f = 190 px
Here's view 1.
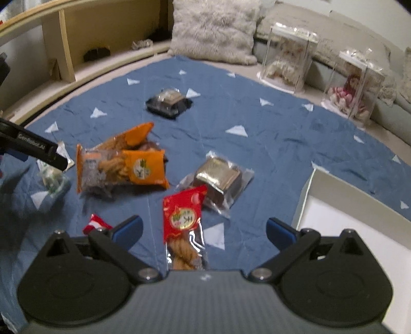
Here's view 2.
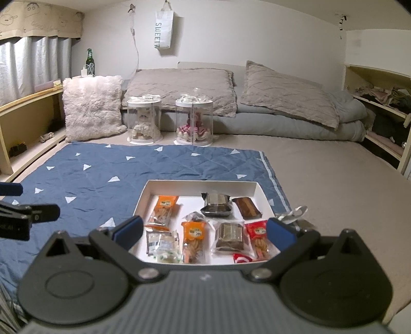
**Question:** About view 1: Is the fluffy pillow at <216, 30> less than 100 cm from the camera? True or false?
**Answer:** true

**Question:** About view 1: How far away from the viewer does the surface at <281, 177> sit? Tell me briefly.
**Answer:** 29.4 cm or so.

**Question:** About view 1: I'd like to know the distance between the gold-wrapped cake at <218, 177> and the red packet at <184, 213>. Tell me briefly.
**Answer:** 6.9 cm or so.

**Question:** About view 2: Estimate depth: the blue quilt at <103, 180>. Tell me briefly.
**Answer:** Roughly 60.3 cm from the viewpoint.

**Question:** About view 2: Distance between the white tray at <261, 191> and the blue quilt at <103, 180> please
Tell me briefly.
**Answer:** Somewhere around 52.2 cm.

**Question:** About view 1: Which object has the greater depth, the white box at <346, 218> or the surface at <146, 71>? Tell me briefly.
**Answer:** The surface at <146, 71> is further away.

